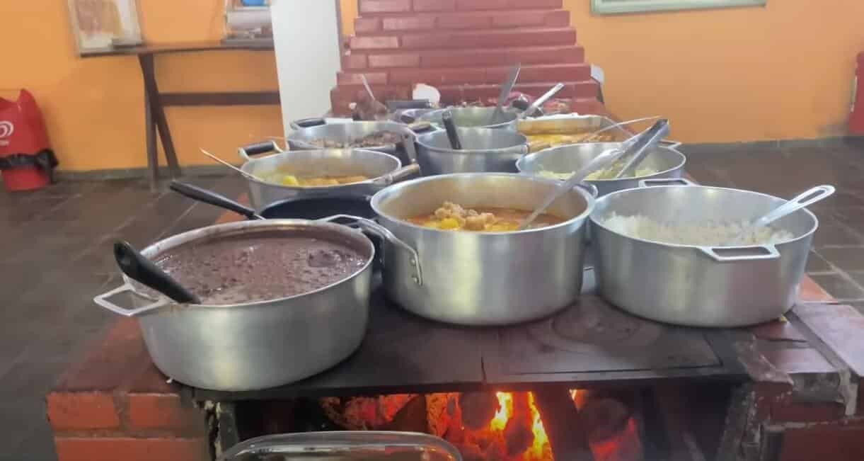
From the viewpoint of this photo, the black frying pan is 2.03 metres away.
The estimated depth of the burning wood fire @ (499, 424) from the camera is 2.00 metres.
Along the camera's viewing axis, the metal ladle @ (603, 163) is 1.94 metres out.
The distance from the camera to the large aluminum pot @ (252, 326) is 1.59 metres.
